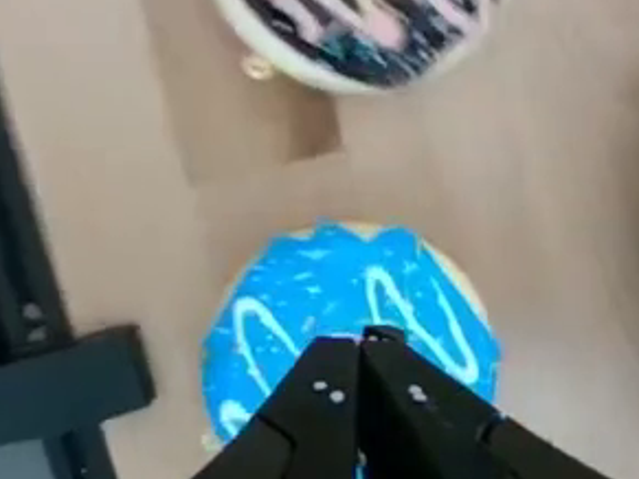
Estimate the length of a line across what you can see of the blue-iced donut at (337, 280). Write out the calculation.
Real span ≈ 7.5 cm
Opposite edges: (205, 343), (478, 302)
Span in the image = sqrt((478 - 205)^2 + (343 - 302)^2) = 276 px
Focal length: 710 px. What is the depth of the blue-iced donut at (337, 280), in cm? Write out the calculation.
Depth = focal length * real span / span in the image = 710 * 7.5 / 276 = 19.3 cm
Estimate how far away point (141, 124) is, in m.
0.20
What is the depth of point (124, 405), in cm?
21.5
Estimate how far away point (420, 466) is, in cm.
7.0
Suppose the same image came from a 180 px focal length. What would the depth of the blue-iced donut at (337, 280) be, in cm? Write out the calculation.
Depth = focal length * real span / span in the image = 180 * 7.5 / 276 = 4.9 cm
